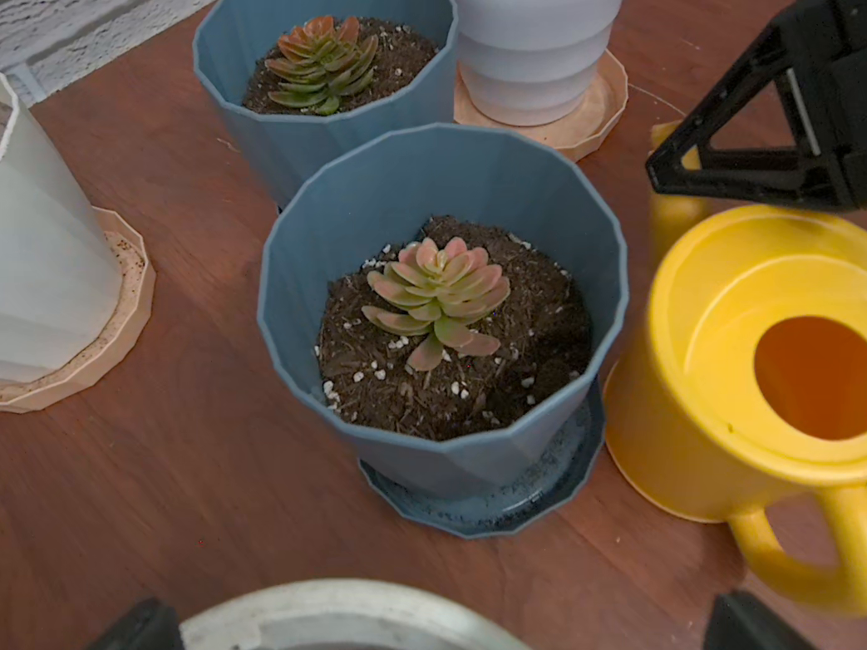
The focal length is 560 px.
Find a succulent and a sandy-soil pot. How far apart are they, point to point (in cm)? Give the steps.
Succulent: pixel (446, 286), depth ≈ 23.6 cm
Sandy-soil pot: pixel (480, 174), depth ≈ 25.8 cm
Offset in the image plane ≈ 5.1 cm
Depth offset = 25.8 - 23.6 = 2.2 cm
Straight-line distance = √(offset in the image plane² + depth offset²) = √(5.1² + 2.2²) = 5.6 cm
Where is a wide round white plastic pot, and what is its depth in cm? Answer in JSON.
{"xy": [535, 12], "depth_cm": 31.3}
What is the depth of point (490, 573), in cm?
26.4
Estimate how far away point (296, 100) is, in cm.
30.8
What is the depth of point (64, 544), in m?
0.284
